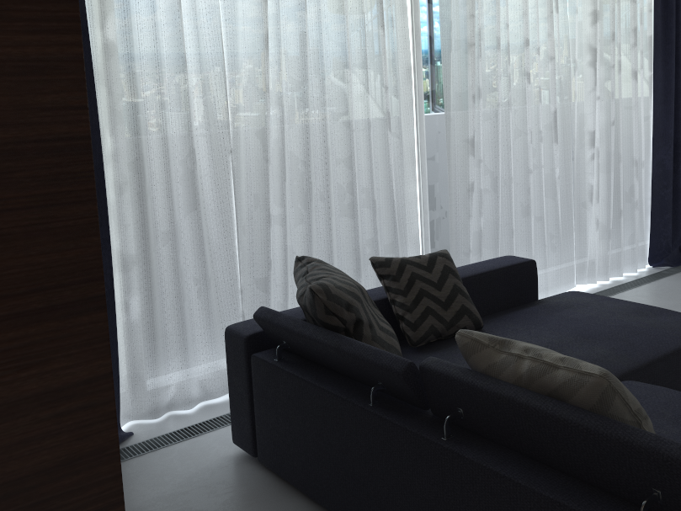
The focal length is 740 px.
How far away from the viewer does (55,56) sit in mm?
1204

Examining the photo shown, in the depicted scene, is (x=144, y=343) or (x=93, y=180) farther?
(x=144, y=343)

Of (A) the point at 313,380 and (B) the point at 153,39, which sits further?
(B) the point at 153,39

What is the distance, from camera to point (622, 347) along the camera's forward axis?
2.91 metres

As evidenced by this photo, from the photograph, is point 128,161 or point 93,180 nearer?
point 93,180

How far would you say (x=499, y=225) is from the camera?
14.2 feet

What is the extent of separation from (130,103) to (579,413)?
2.12m

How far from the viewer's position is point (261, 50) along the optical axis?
10.8 ft

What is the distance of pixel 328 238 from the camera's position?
3.69 meters

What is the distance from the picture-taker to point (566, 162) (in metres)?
4.67

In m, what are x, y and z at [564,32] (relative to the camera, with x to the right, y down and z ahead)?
(1.39, -1.38, 4.50)

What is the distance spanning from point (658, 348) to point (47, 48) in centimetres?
252

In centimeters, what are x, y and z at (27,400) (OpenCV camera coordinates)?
(-52, 24, 126)

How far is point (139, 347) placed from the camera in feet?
10.6

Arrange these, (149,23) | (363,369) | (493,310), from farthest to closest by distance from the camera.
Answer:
(493,310)
(149,23)
(363,369)

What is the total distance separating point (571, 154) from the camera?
468cm

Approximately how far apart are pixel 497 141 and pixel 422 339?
1685mm

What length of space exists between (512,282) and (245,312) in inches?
49.9

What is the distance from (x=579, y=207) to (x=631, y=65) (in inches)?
41.8

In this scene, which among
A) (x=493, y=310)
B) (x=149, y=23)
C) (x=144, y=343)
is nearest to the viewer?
(x=149, y=23)

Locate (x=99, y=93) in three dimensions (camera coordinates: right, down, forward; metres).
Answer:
(-0.96, -0.64, 2.92)

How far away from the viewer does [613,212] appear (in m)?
5.06

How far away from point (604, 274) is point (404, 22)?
7.64 feet
